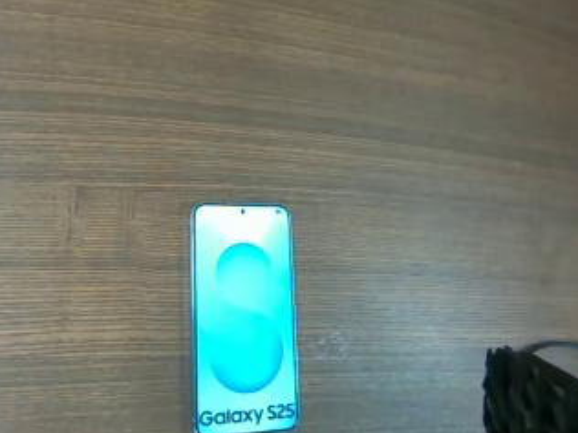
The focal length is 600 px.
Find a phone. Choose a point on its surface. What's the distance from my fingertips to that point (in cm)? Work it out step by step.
Where the fingertips would meet: at (214, 377), depth ≈ 9.5 cm
Phone: at (242, 232), depth ≈ 39.4 cm
Forward = object depth − fingertip depth = 39.4 − 9.5 = 29.9 cm
Right of the fingertips ≈ 1.5 cm
Down from the fingertips ≈ 0.9 cm
Total distance = √(forward² + right² + down²) = √(29.9² + 1.5² + 0.9²) = 30.0 cm
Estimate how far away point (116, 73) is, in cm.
39.5
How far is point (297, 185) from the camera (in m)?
0.425
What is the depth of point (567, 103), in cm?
53.7
